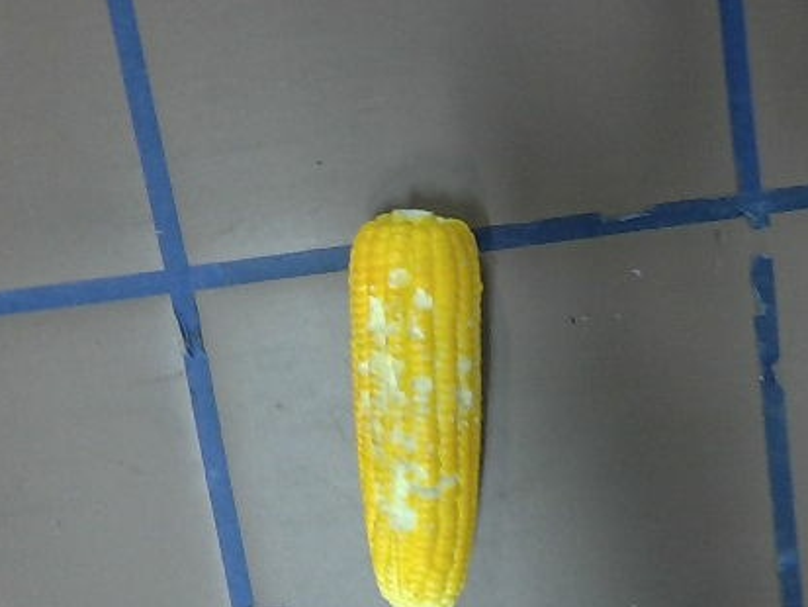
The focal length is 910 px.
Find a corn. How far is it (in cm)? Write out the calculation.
Pixel: (415, 288)
Edge pixels: (357, 434), (480, 434)
Apparent size = 480 − 357 = 123 px
Actual size ≈ 4.7 cm
Distance from the camera = focal length × actual size / apparent size = 910 × 4.7 / 123 = 34.8 cm
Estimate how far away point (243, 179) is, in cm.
36.6
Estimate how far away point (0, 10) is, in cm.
35.3
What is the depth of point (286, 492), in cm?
38.9
